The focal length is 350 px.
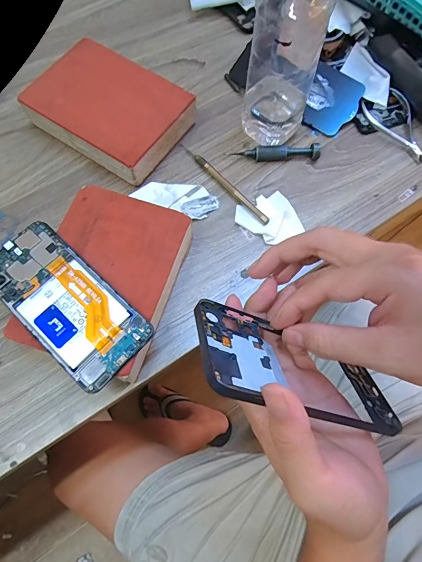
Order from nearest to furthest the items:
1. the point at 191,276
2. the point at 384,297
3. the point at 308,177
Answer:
1. the point at 384,297
2. the point at 191,276
3. the point at 308,177

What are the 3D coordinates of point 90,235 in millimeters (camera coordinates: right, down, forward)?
(-112, -43, 330)

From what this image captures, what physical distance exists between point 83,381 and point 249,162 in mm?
288

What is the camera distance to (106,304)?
30.1 centimetres

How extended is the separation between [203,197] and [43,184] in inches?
7.06

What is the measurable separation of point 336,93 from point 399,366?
1.133 ft

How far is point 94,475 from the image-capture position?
0.51 metres

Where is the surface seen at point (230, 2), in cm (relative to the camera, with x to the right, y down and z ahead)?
(2.5, -36.6, 46.6)

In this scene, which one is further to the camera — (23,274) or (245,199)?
(245,199)

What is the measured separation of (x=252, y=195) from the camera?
15.35 inches

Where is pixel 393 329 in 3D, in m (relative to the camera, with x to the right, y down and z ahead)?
(0.108, 0.028, 0.209)

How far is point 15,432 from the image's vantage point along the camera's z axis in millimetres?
311

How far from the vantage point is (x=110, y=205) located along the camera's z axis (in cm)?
34.2

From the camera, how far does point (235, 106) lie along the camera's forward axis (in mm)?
432

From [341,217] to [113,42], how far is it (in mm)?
373

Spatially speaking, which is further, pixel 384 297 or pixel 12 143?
pixel 12 143

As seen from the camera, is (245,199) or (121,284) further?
(245,199)

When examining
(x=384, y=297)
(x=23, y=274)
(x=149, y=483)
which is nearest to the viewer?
(x=384, y=297)

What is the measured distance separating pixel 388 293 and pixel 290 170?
235 millimetres

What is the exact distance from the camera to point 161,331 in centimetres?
34.2

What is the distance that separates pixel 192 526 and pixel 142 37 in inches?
24.89

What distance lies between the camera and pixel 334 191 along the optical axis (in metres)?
0.40

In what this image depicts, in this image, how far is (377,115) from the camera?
42.7 centimetres
